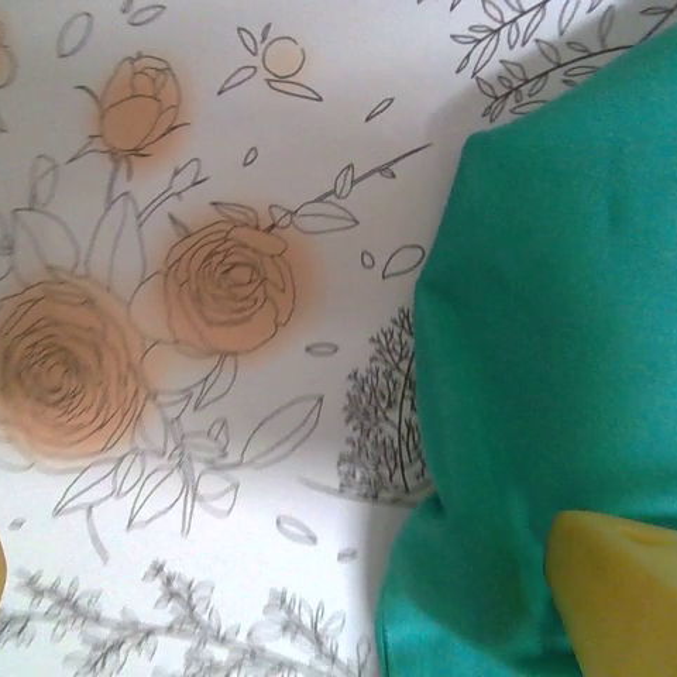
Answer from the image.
Prompt: Forward distance along the approach axis, fingertips to the teal cloth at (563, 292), in m?
Response: 0.019

Prompt: is the teal cloth left of the jaws
True or false?
Response: false

Prompt: Estimate the vertical offset, in the gripper's own frame, from the end-effector axis to the teal cloth. Measure in m. Positive means up.
Response: +0.038

